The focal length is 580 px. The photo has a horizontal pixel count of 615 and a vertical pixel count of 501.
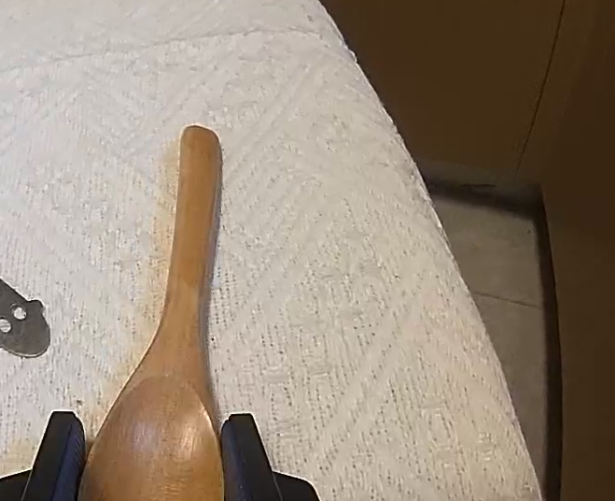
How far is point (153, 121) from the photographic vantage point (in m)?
0.20

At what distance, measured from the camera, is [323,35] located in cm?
24.6

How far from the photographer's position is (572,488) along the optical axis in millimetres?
575

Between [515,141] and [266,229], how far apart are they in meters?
0.71

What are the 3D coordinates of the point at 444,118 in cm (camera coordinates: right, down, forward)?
(20.0, -18.3, 78.7)

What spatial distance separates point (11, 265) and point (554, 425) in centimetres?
71.3

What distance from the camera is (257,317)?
14.8 cm

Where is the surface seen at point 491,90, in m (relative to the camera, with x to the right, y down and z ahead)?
(0.259, -0.212, 0.736)

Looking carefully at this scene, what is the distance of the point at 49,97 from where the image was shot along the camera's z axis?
20.8 cm

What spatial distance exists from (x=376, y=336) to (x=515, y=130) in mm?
714

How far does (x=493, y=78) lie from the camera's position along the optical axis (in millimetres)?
723

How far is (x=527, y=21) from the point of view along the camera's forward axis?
64.8 centimetres

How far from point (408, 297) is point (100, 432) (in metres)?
0.09

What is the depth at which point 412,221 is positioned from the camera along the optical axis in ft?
0.57

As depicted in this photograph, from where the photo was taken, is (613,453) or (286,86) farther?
(613,453)

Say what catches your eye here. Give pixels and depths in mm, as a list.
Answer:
- wooden spoon [158,477]: 104 mm

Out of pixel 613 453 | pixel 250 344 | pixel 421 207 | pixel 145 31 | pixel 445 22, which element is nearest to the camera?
pixel 250 344

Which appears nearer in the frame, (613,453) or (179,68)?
(179,68)
